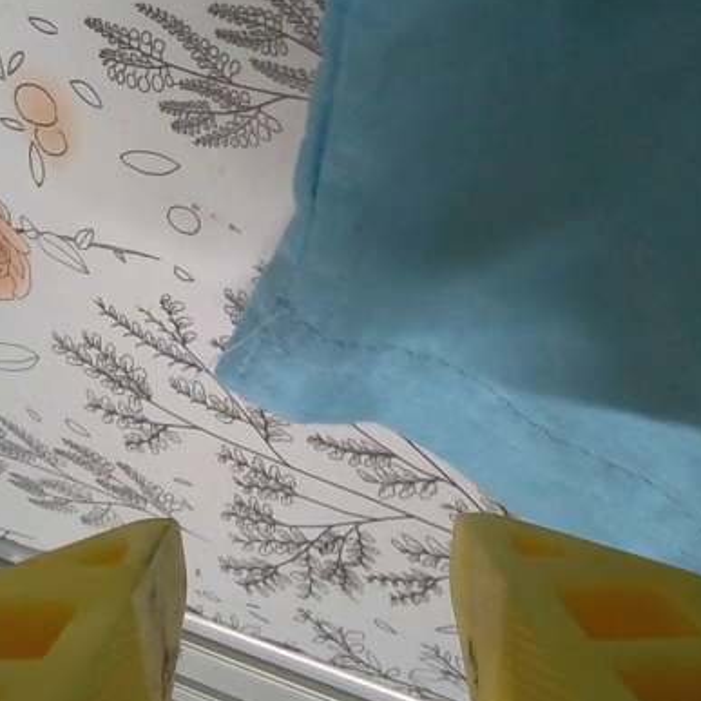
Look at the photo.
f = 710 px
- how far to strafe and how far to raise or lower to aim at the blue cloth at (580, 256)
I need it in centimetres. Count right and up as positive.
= [3.6, 3.3]
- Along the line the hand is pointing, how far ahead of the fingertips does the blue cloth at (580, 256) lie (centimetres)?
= 2.0
